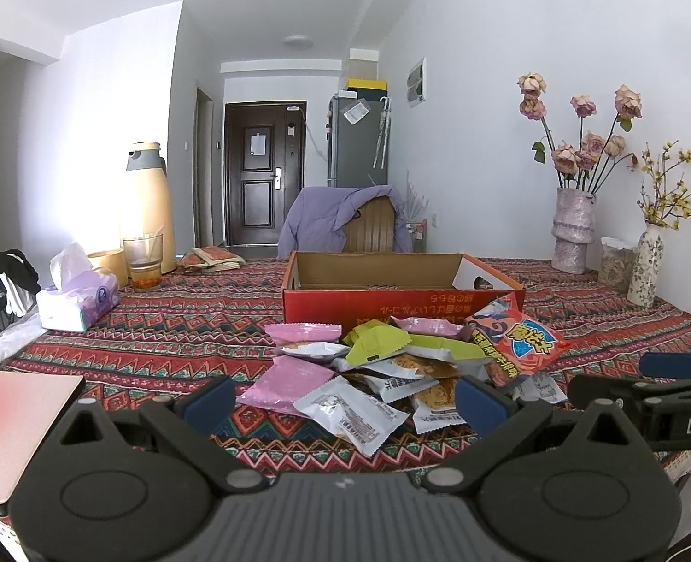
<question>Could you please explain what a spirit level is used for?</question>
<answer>A spirit level is used to check whether a surface is perfectly horizontal or vertical.</answer>
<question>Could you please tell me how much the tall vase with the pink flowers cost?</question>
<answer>Sorry, the photo can't show its price.</answer>
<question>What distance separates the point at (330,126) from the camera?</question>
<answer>~312.2 cm</answer>
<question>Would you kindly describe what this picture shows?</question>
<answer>The picture shows a gripper facing a table with a patterned cloth, where small wrapped packets lie in front of an open box, with vases of flowers to the right and a dark door in the background.</answer>
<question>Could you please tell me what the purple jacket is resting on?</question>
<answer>The purple jacket is draped over the back of a chair.</answer>
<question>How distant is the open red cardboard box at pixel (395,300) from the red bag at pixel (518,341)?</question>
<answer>~15.4 cm</answer>
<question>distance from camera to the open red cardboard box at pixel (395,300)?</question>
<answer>~41.2 cm</answer>
